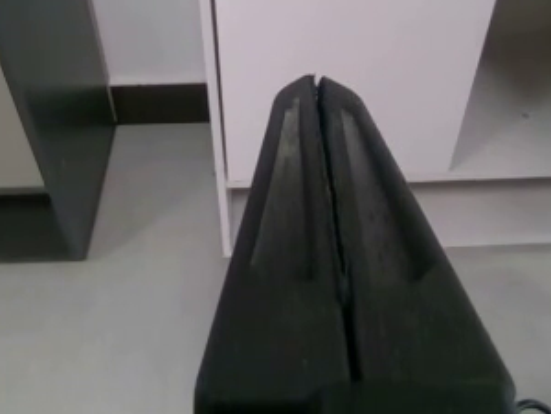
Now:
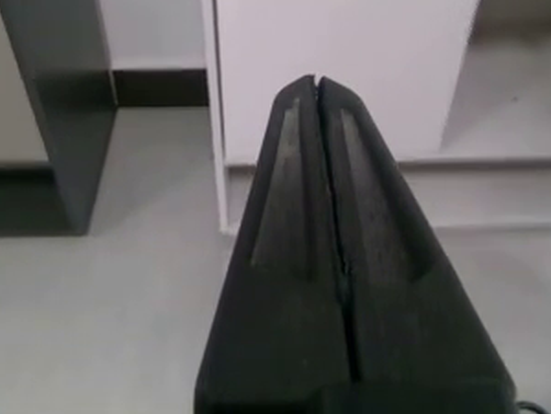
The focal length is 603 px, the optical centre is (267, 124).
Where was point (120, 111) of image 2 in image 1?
[119, 128]
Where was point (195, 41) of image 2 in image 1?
[195, 55]
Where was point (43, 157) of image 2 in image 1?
[37, 181]
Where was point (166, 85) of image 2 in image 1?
[165, 101]
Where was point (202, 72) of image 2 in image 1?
[203, 87]
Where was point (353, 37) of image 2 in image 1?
[360, 56]
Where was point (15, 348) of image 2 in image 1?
[12, 382]
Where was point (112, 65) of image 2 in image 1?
[110, 81]
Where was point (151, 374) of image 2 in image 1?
[153, 408]
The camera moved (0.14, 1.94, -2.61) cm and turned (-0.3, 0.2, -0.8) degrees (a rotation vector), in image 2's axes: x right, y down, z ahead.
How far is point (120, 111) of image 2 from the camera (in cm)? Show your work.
Match in image 1: (119, 128)
Lens distortion: small
Without the rotation = (119, 128) rotated by (0.3, -0.2, 0.8) degrees = (117, 123)
Shift in y = 123 - 111 = 12 px
Pixels from centre = 123 - 124 = -1 px
Depth = (focal length * move down - pixels from centre * move ahead) / shift = (603 * 1.94 - (-1) * (-2.61)) / 12 = (1169.82 - 2.61) / 12 = 1167.21 / 12 = 97.3 cm
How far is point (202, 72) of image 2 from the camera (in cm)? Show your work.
Match in image 1: (203, 87)
Lens distortion: small
Without the rotation = (203, 87) rotated by (0.3, -0.2, 0.8) degrees = (201, 83)
Shift in y = 83 - 72 = 11 px
Pixels from centre = 83 - 124 = -41 px
Depth = (focal length * move down - pixels from centre * move ahead) / shift = (603 * 1.94 - (-41) * (-2.61)) / 11 = (1169.82 - 107.01) / 11 = 1062.81 / 11 = 96.6 cm
